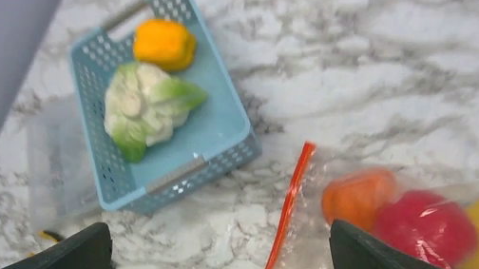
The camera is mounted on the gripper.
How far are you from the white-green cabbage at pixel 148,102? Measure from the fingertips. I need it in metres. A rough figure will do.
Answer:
0.38 m
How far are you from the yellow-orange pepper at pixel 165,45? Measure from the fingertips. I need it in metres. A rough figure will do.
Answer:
0.44 m
